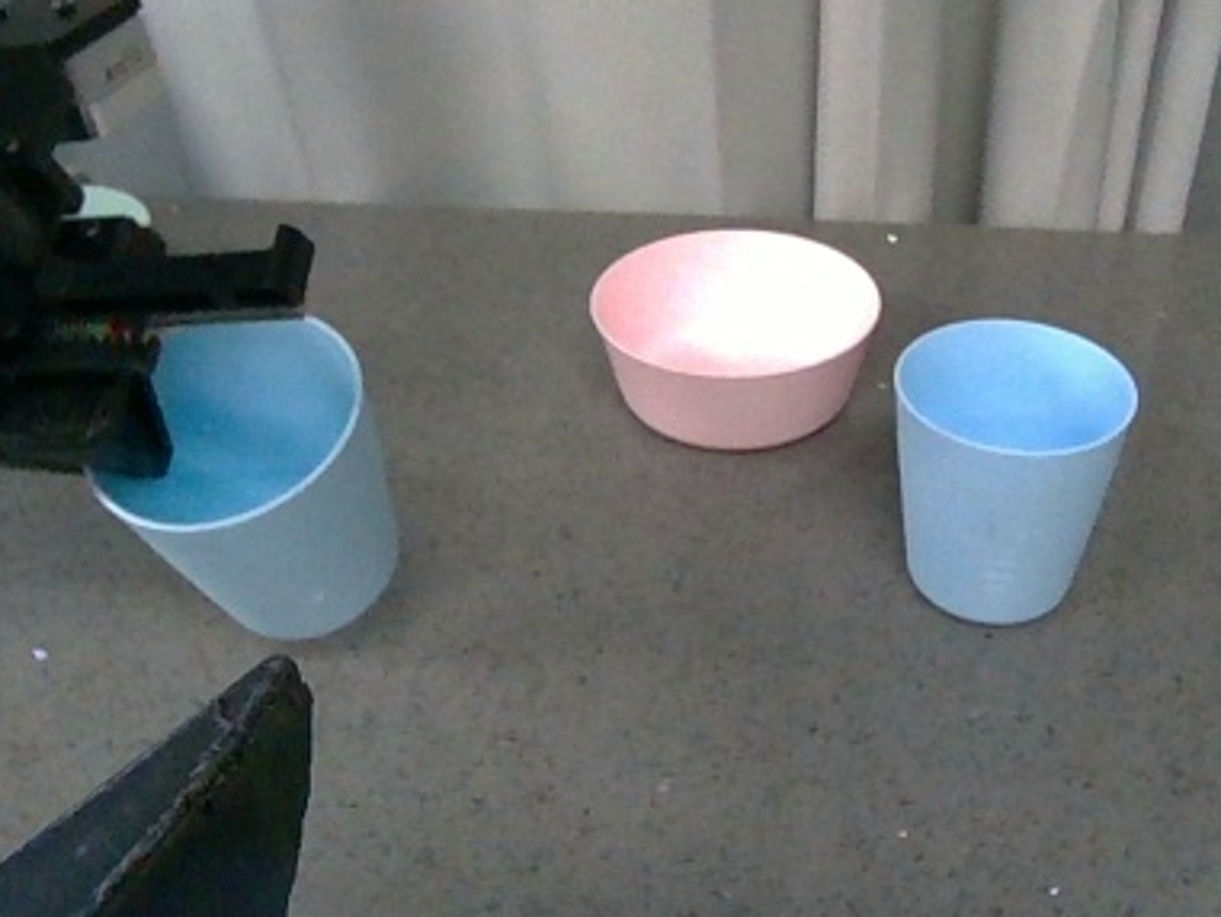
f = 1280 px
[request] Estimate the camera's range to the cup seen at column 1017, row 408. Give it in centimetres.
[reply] 45.6
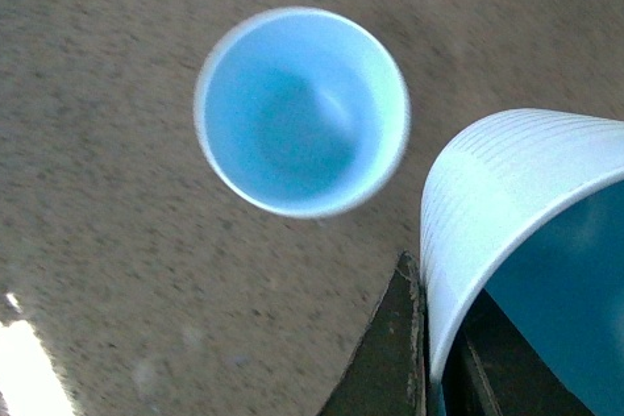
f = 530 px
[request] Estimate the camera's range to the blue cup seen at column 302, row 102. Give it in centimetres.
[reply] 27.1
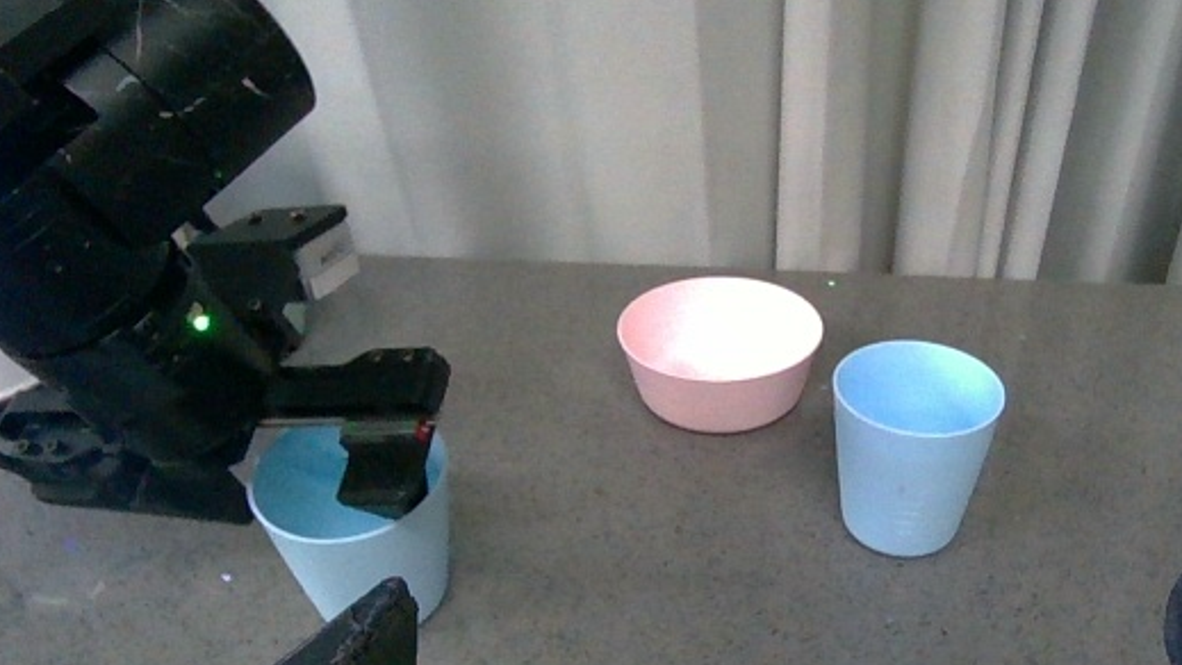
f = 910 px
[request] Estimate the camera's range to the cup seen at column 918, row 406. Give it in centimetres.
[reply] 45.8
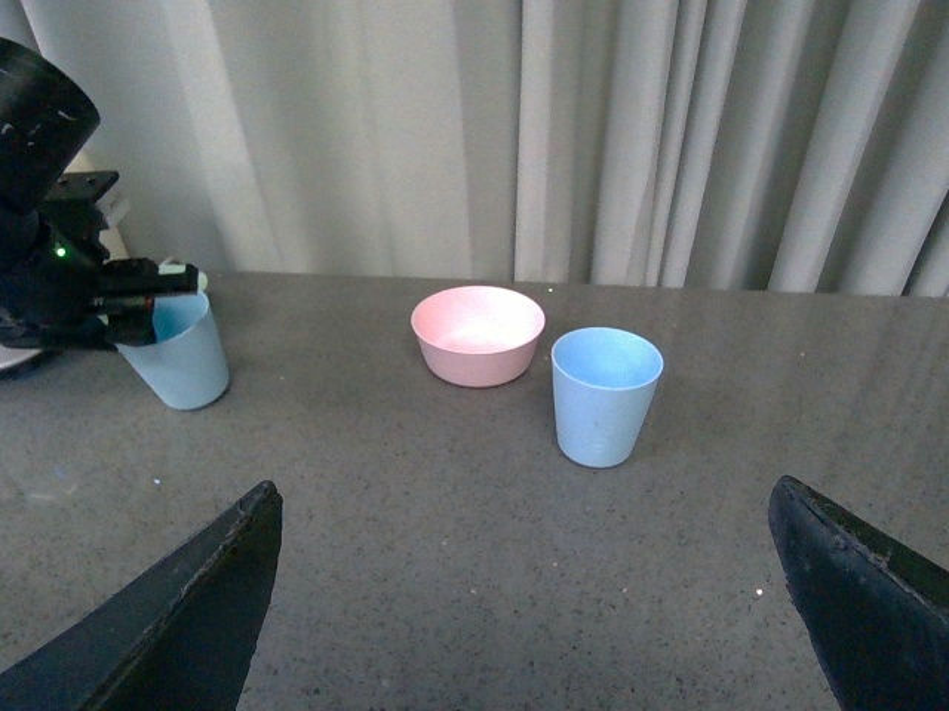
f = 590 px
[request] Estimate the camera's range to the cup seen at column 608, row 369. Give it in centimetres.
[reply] 45.7
